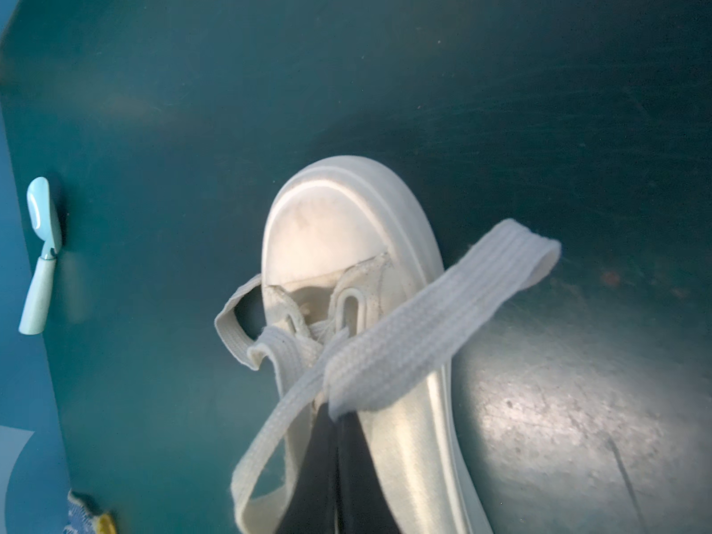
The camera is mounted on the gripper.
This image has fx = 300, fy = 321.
> Identify whichever of point (85,158) and point (334,393) lies farther from the camera.
a) point (334,393) b) point (85,158)
b
> How much is the distance from point (669,217) to point (181,101)?
a) 302 mm b) 523 mm c) 174 mm d) 907 mm
a
> From the camera's point of view, which is nearer: point (471,84) or point (181,101)?
a) point (471,84) b) point (181,101)
a
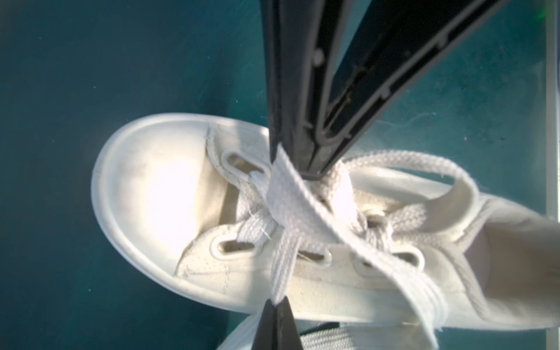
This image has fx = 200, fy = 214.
> Identify whichever of point (224,257) and point (475,87) lies farther from the camera.
a) point (224,257) b) point (475,87)
b
> How much is the distance from point (224,257) to point (475,87)?
a) 34 mm b) 137 mm c) 69 mm d) 274 mm
d
> From the camera's point of view, which is nearer: point (180,243) or point (61,16)?
a) point (61,16) b) point (180,243)
b
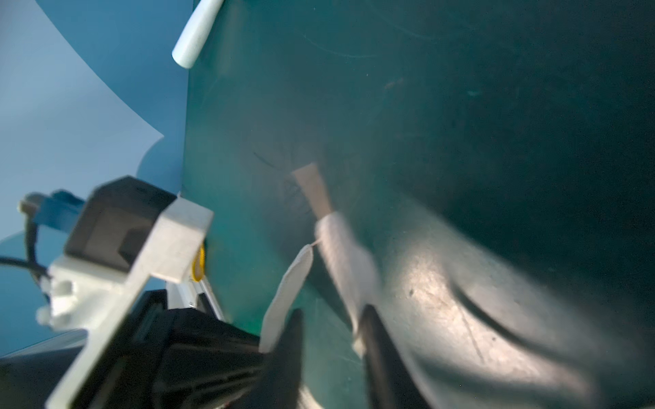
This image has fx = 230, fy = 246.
> Identify whichever of point (165,237) and point (391,122) lies farther from the camera.
a) point (165,237) b) point (391,122)
b
> How much is the distance from point (320,157) to point (518,32)?
a) 19 mm b) 35 mm c) 66 mm d) 125 mm
d
> From the camera's point of view, which is nearer: point (155,46) or point (320,157)?
a) point (320,157) b) point (155,46)
a
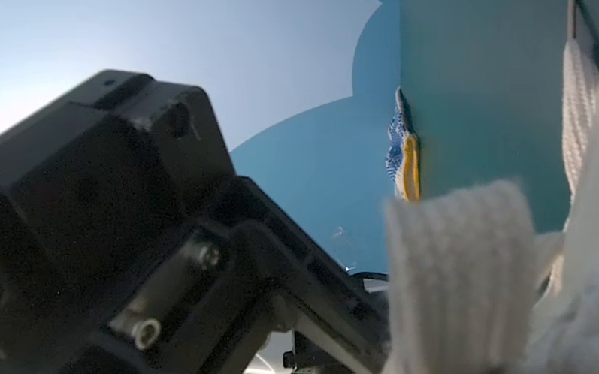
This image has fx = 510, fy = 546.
> Identify whichever of point (423,88) and point (166,22) lies farther from the camera.
a) point (423,88) b) point (166,22)
b
> How much is the distance from point (473,10) to point (166,22)?
a) 482 mm b) 239 mm c) 119 mm d) 972 mm
a
> From the camera's point of view, which is nearer: point (362,203) or point (473,10)?
a) point (362,203) b) point (473,10)
b
